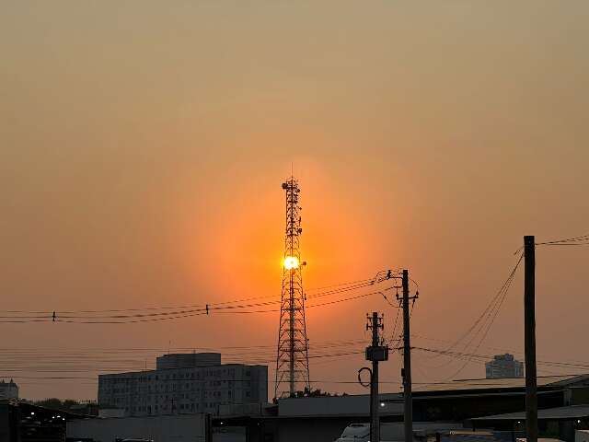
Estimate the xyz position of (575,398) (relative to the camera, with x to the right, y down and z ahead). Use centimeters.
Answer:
(2206, 1390, 7125)

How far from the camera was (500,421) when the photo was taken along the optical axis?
67.1 m

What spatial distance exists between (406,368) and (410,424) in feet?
13.2

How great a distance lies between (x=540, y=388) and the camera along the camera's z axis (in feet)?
256

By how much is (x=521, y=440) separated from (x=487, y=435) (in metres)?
1.92

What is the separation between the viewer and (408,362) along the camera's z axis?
55.2 metres

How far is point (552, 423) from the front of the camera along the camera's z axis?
69438 mm

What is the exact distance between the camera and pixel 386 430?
77.9 meters

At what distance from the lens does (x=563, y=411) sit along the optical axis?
65.4 metres

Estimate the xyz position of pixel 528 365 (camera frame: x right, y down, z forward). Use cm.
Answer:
(903, 555, 3500)

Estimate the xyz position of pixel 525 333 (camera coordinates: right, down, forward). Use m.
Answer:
(9.09, 4.43, 35.66)

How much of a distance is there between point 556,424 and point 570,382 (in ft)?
32.3

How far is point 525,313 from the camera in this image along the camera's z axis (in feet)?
118

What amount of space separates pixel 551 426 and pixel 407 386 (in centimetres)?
2066

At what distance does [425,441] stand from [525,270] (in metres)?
24.1

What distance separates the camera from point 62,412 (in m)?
47.6

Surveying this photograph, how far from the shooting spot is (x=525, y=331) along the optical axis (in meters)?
35.7

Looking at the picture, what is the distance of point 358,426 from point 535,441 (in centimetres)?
3514
